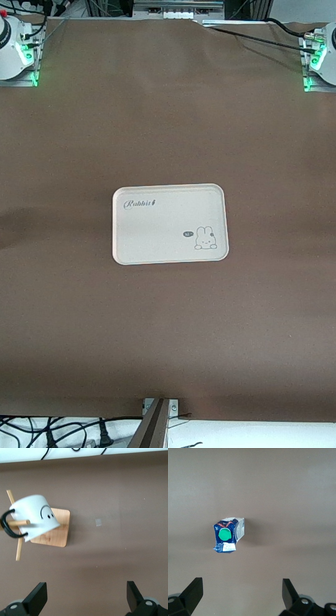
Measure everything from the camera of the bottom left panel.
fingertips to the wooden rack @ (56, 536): 0.443 m
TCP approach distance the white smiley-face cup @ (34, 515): 0.149 m
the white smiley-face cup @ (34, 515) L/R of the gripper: left
